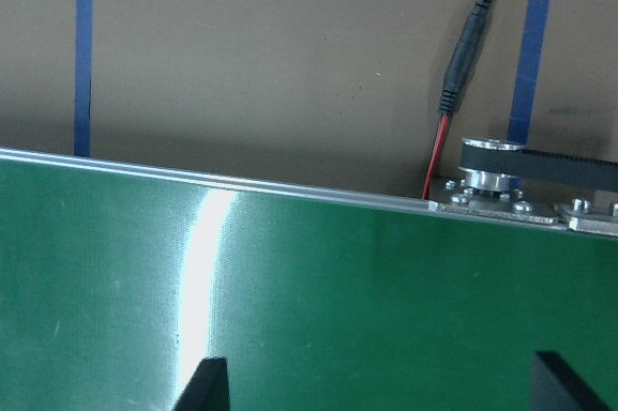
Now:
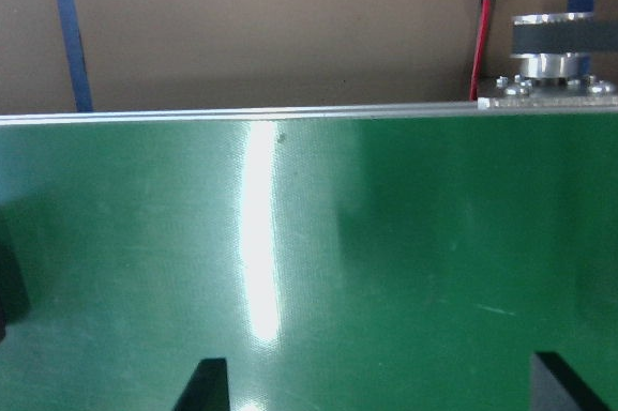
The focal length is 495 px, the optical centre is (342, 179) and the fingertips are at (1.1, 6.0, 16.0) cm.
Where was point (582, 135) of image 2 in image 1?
[504, 240]
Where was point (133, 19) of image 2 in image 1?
[143, 80]
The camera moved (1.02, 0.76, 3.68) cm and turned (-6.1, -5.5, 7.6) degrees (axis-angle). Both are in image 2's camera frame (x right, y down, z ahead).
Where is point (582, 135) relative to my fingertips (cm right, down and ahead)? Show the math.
Same point in image 1: (504, 240)
Lens distortion: small
Without the rotation = (504, 240) rotated by (6.1, 5.5, -7.6) degrees = (561, 163)
Parallax in y = 163 - 135 = 28 px
Pixels from centre = 163 - 179 = -16 px
Depth = (focal length * move down - pixels from centre * move ahead) / parallax = (495 * 0.76 - (-16) * 3.68) / 28 = (376.2 - (-58.88)) / 28 = 435.08 / 28 = 15.5 cm
Right of the camera = (x - centre x) * depth / focal length = (582 - 342) * 15.5 / 495 = 7.5 cm
Down from the camera = (y - centre y) * depth / focal length = (135 - 179) * 15.5 / 495 = -1.4 cm
From the fingertips = (right, down, depth) - fingertips = (7.5, -1.4, 15.5) - (1.1, 6.0, 16.0) = (6.4, -7.4, -0.5) cm
Would the fingertips close on that exact spot? no
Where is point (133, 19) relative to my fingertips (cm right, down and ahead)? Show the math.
Same point in image 1: (143, 80)
Lens distortion: small
Without the rotation = (143, 80) rotated by (6.1, 5.5, -7.6) degrees = (178, 53)
Parallax in x = 178 - 133 = 45 px
Pixels from centre = 178 - 342 = -164 px
Depth = (focal length * move right - pixels from centre * move ahead) / parallax = (495 * 1.02 - (-164) * 3.68) / 45 = (504.9 - (-603.52)) / 45 = 1108.42 / 45 = 24.6 cm
Right of the camera = (x - centre x) * depth / focal length = (133 - 342) * 24.6 / 495 = -10.4 cm
Down from the camera = (y - centre y) * depth / focal length = (19 - 179) * 24.6 / 495 = -8.0 cm
From the fingertips = (right, down, depth) - fingertips = (-10.4, -8.0, 24.6) - (1.1, 6.0, 16.0) = (-11.5, -14.0, 8.6) cm
Would the fingertips close on that exact spot? no
